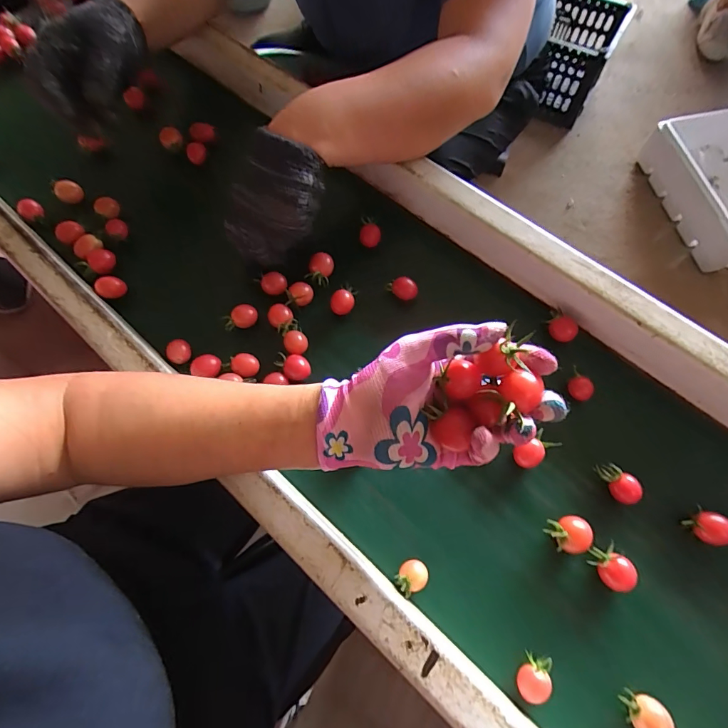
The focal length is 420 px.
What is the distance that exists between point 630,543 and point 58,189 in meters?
0.715

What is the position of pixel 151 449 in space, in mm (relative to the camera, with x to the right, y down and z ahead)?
(-151, 61, 299)

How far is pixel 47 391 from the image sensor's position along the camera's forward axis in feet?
0.983

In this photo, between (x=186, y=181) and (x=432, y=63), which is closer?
(x=432, y=63)

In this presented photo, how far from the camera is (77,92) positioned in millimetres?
424

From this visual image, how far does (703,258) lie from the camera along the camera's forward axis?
1043 millimetres

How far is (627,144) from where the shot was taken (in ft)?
3.894

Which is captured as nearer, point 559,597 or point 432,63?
point 559,597

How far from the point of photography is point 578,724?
307 mm

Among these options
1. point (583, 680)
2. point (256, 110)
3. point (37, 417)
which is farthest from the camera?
point (256, 110)

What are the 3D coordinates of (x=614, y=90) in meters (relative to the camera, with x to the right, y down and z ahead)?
(0.774, -0.847, 1.299)

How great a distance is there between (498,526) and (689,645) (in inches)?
6.40

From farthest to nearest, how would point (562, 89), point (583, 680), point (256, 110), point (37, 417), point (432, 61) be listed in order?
1. point (562, 89)
2. point (256, 110)
3. point (432, 61)
4. point (583, 680)
5. point (37, 417)

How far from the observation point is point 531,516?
370 mm

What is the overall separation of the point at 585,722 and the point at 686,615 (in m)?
0.118

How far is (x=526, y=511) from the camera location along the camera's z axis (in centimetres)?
37.2

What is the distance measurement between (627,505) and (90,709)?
0.402 m

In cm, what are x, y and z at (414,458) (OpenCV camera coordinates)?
(3.4, 6.3, 28.0)

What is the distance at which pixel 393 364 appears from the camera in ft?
0.875

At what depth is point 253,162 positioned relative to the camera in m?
0.393

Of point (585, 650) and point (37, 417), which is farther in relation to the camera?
point (585, 650)

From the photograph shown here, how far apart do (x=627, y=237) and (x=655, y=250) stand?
7.5 centimetres

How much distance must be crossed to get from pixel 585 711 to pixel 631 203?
122.9 centimetres
